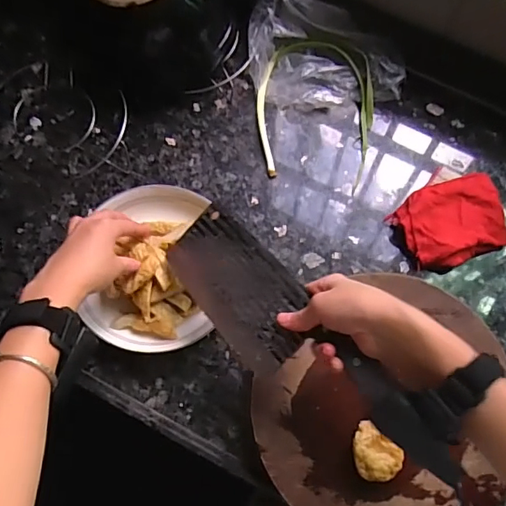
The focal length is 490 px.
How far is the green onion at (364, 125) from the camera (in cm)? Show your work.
Edges: (353, 46), (353, 194)
Actual span ≈ 19.5 cm
Span in pixels = 194 - 46 = 148 px
Distance = focal length × actual span / span in pixels = 490 × 19.5 / 148 = 64.6 cm
